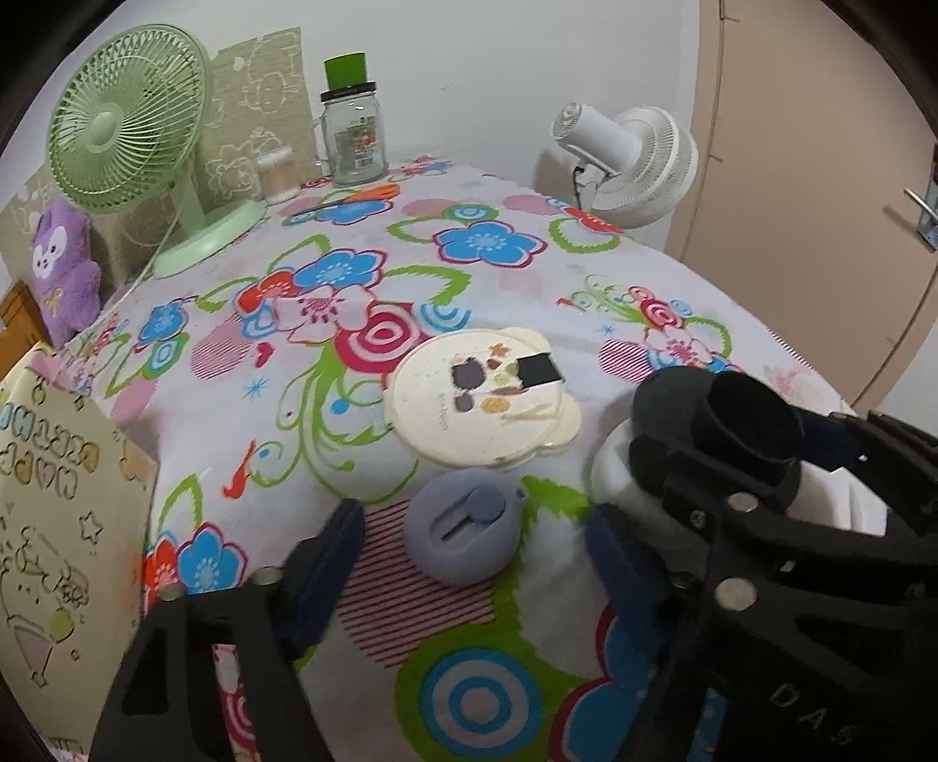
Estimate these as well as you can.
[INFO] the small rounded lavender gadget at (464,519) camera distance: 11.3 centimeters
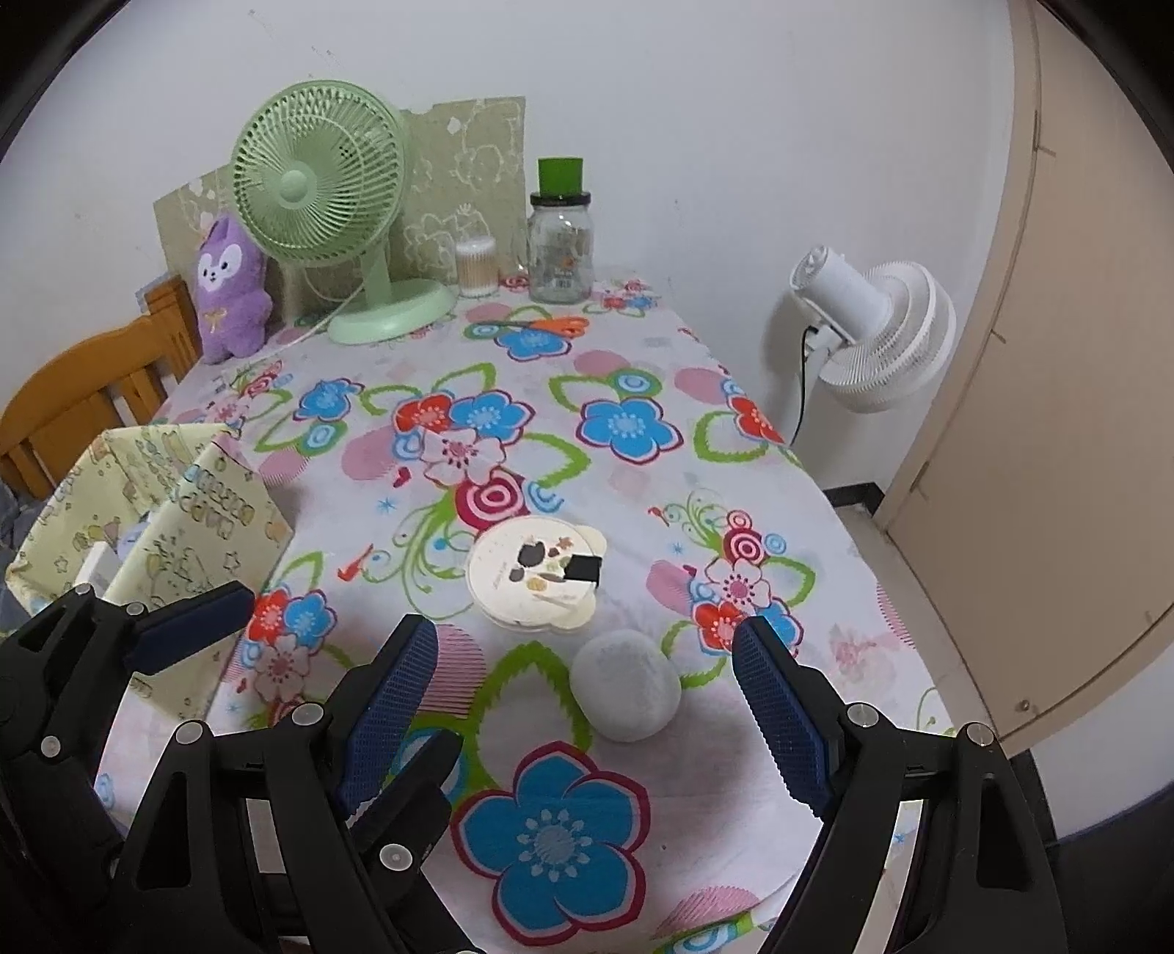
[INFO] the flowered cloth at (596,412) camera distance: 35.8 centimeters
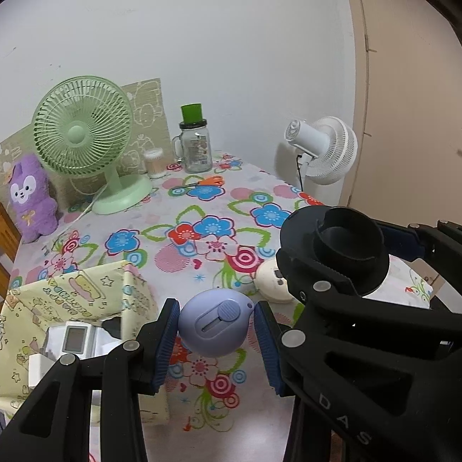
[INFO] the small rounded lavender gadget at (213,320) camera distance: 11.3 centimeters
